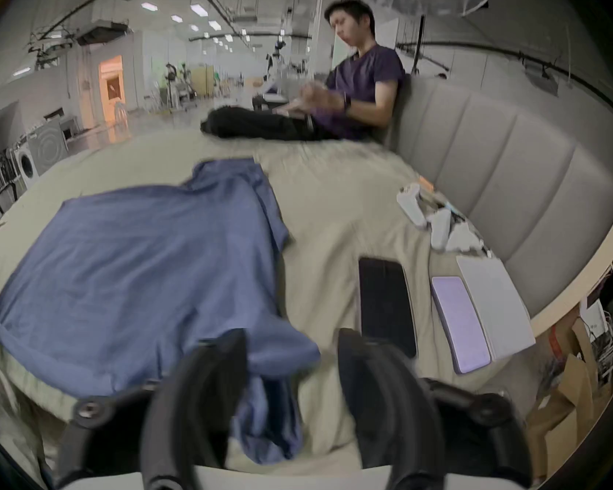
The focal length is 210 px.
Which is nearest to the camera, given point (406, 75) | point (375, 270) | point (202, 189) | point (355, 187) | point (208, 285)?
point (208, 285)

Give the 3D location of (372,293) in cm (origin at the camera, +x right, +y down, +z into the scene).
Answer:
(8.6, 6.2, 25.7)

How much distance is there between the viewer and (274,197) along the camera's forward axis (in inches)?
13.39

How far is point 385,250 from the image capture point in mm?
315

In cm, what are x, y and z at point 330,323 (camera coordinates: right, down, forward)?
(2.9, 9.1, 23.2)

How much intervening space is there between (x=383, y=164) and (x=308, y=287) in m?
0.415

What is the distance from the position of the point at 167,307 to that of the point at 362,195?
0.375 m

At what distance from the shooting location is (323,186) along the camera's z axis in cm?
38.9

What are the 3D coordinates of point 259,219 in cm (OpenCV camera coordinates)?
(-6.7, -3.7, 29.3)

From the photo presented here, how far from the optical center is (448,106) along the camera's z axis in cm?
45.6

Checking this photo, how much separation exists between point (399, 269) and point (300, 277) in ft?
0.494

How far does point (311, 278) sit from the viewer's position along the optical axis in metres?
0.263

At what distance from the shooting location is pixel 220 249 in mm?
269

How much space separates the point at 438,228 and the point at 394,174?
0.620 ft

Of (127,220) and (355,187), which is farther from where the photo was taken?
(355,187)

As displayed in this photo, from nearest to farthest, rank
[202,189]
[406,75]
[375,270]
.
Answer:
[375,270]
[202,189]
[406,75]

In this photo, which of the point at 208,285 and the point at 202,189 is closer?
the point at 208,285

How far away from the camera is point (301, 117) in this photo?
2.167 feet

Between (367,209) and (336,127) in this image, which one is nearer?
(367,209)

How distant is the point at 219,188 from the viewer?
34.4 cm

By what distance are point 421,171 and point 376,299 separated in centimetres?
57.7

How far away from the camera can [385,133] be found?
765 millimetres

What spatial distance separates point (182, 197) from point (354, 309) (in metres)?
0.334
